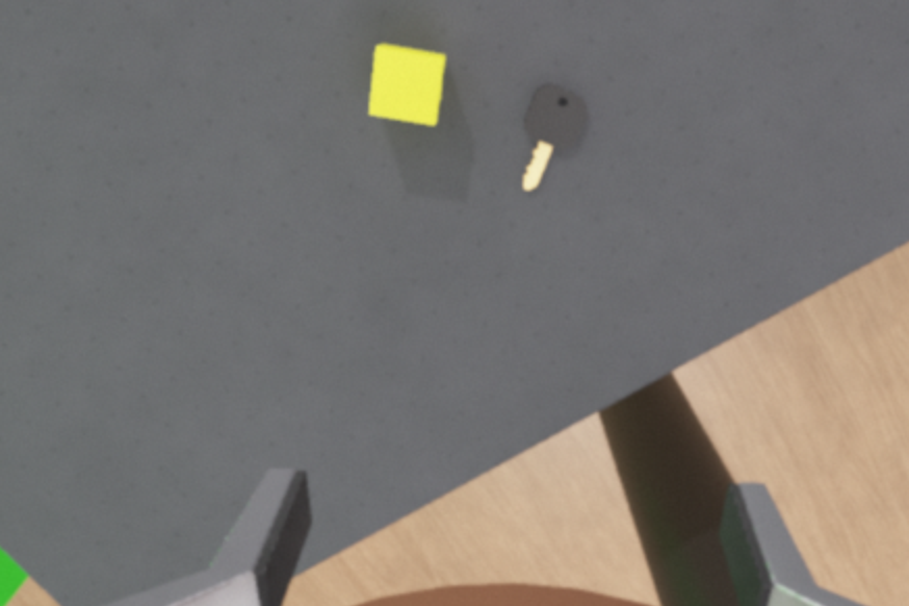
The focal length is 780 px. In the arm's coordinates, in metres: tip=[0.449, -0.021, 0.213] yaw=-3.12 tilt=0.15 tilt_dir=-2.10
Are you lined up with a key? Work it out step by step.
Key: pixel (552, 125)
Spot straight below the gripper: (488, 211)
Gap right in the image ≈ 0.026 m
Gap up in the image ≈ 0.038 m
Image right, in the arm's axes = (cos(yaw), sin(yaw)) = (cos(-3.12), sin(-3.12)) = (-1.000, -0.022)
Image up, in the arm's axes = (-sin(yaw), cos(yaw)) = (0.022, -1.000)
Move = gap right · image right + gap up · image up = 0.026 · (-1.000, -0.022) + 0.038 · (0.022, -1.000) = (-0.025, -0.039) m
Goal = tip + move = (0.449, -0.021) + (-0.025, -0.039) = (0.424, -0.060) m
Length of the move = √((-0.025)² + (-0.039)²) = 0.046 m
Lined up (within 0.02 m)? 0.046 ≥ 0.02, so no
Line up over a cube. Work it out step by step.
Cube: pixel (406, 84)
Spot straight below the gripper: (488, 211)
Gap right in the image ≈ -0.033 m
Gap up in the image ≈ 0.055 m
Image right, in the arm's axes = (cos(yaw), sin(yaw)) = (cos(-3.12), sin(-3.12)) = (-1.000, -0.022)
Image up, in the arm's axes = (-sin(yaw), cos(yaw)) = (0.022, -1.000)
Move = gap right · image right + gap up · image up = -0.033 · (-1.000, -0.022) + 0.055 · (0.022, -1.000) = (0.034, -0.054) m
Goal = tip + move = (0.449, -0.021) + (0.034, -0.054) = (0.483, -0.075) m
Length of the move = √(0.034² + (-0.054)²) = 0.064 m
Lined up to begin with (within 0.02 m)? 0.064 ≥ 0.02, so no
